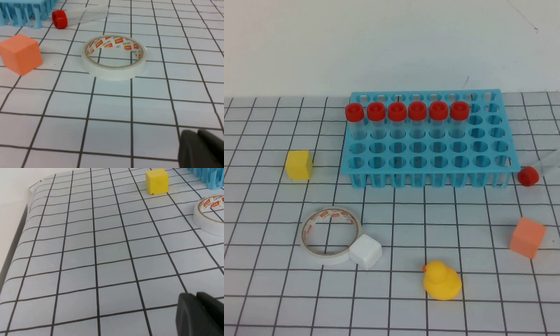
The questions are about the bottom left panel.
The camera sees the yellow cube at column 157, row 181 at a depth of 41.3 cm.
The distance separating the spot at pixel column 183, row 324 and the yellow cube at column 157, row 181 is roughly 36.1 cm.
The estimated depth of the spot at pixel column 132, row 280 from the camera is 26.3 cm.
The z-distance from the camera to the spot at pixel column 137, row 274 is 27.0 cm.
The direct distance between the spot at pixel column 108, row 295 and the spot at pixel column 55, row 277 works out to 8.2 cm.
